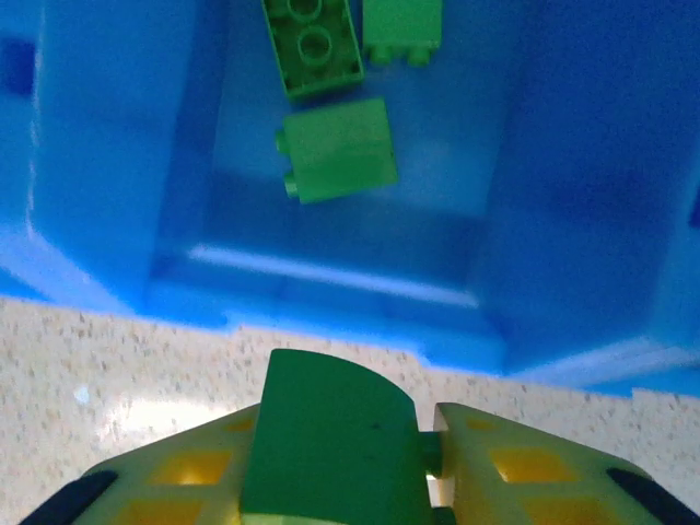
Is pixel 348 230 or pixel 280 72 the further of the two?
pixel 348 230

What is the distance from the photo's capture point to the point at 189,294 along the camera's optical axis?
14.4 cm

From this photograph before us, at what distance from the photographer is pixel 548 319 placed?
0.448 feet

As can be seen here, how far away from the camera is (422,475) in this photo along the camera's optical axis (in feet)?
0.247

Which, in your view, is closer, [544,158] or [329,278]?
[544,158]

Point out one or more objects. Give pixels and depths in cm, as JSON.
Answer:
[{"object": "held green lego", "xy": [327, 421], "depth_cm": 7.2}]

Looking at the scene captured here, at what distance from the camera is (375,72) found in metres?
0.186

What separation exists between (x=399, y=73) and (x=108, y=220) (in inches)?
5.29

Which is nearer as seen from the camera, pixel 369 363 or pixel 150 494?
pixel 150 494

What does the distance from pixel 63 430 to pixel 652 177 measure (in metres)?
0.263

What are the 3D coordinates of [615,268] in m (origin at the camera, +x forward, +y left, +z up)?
(0.111, -0.069, 0.000)

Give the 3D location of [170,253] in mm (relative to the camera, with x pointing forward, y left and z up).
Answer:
(158, 67, 5)

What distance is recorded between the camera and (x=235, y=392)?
211mm

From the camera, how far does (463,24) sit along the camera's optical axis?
0.185 meters

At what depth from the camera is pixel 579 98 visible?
14.3 centimetres

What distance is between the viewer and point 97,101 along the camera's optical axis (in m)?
0.099

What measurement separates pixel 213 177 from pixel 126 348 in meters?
0.093

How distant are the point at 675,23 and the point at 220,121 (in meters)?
0.160
